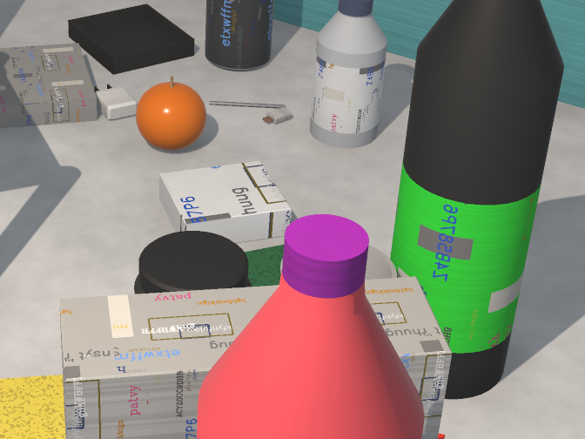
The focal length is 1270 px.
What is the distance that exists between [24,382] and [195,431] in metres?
0.27

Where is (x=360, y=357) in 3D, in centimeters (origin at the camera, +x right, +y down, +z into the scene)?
(2.5, 5.0, 45.6)

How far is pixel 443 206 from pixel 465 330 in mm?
94

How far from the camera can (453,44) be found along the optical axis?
73.7cm

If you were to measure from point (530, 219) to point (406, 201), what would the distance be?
0.257 ft

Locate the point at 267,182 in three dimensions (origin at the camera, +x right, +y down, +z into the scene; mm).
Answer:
(-20, -30, 1025)

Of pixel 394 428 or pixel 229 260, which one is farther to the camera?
pixel 229 260

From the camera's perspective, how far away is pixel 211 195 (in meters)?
1.00

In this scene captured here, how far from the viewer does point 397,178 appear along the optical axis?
3.592ft

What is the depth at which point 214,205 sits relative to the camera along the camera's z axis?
3.251 ft

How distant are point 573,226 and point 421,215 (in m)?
0.30

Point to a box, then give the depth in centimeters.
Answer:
(225,201), 99.7 centimeters

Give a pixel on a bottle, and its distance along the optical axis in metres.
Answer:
(348,77), 1.094 metres

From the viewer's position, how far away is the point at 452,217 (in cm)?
77.9

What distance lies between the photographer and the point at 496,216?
2.549 ft

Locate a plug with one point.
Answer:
(115, 103)

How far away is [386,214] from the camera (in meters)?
1.04

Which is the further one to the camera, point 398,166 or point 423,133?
point 398,166

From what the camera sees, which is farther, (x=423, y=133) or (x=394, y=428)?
(x=423, y=133)

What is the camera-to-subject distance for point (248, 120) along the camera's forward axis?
1.17 metres
